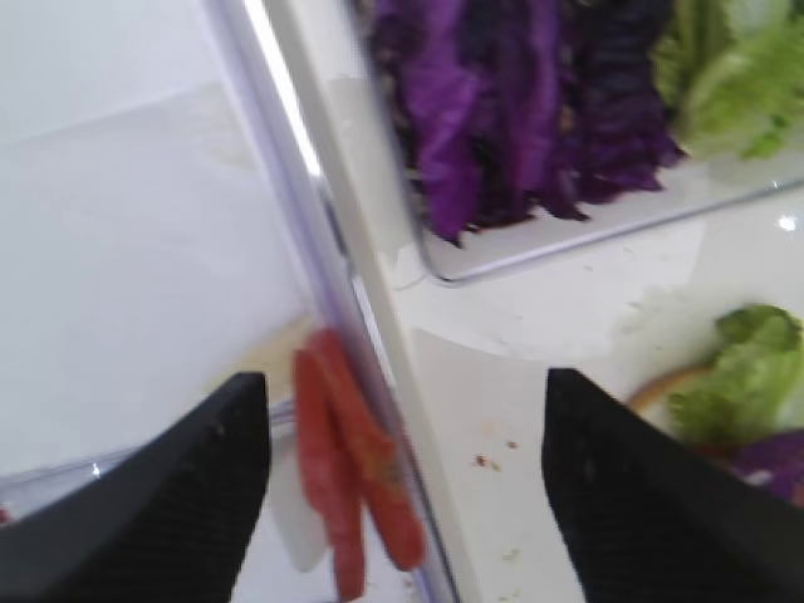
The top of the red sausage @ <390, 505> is 5.5 cm above the table.
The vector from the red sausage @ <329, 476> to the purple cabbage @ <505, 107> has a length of 14.1 cm.
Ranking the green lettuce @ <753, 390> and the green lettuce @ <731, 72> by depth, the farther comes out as the green lettuce @ <753, 390>.
